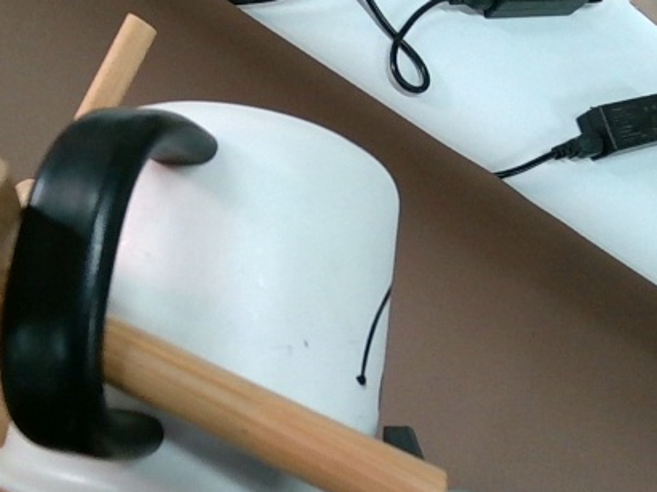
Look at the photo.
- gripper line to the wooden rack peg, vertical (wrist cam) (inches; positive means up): 1.5
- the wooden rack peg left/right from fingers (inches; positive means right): 0.2
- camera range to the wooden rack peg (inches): 3.5
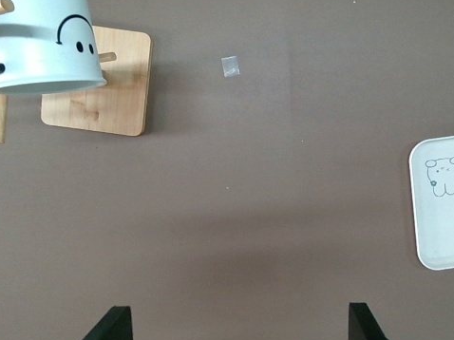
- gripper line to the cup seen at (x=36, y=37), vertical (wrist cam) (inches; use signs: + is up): 6.3
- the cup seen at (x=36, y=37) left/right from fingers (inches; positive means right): -6.9
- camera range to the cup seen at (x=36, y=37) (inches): 11.6
